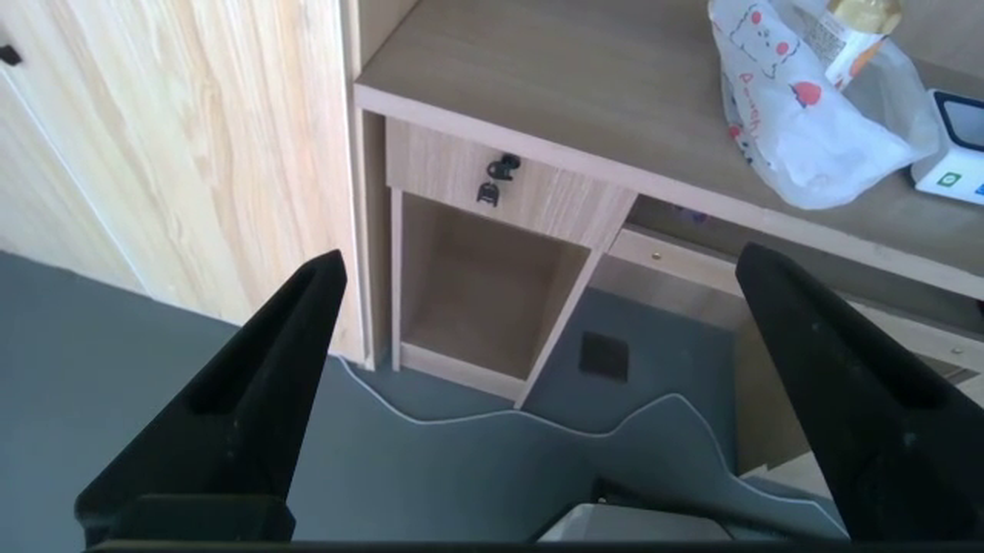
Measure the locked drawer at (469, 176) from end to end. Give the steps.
Actual span ≈ 28.6 cm
Edge pixels: (387, 152), (621, 222)
Span in pixels = √((621 - 387)² + (222 - 152)²) = 244 px
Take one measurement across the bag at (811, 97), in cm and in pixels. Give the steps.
Actual span ≈ 24.1 cm
Edge pixels: (724, 111), (920, 80)
Span in pixels = √((920 - 724)² + (111 - 80)²) = 198 px
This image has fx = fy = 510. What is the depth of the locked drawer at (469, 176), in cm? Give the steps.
Depth = focal length × actual span / span in pixels = 510 × 28.6 / 244 = 59.8 cm
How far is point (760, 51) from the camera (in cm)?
50.3
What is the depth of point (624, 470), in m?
1.052
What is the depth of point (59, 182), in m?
0.781
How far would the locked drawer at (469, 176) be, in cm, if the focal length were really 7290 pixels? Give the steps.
Depth = focal length × actual span / span in pixels = 7290 × 28.6 / 244 = 854.5 cm
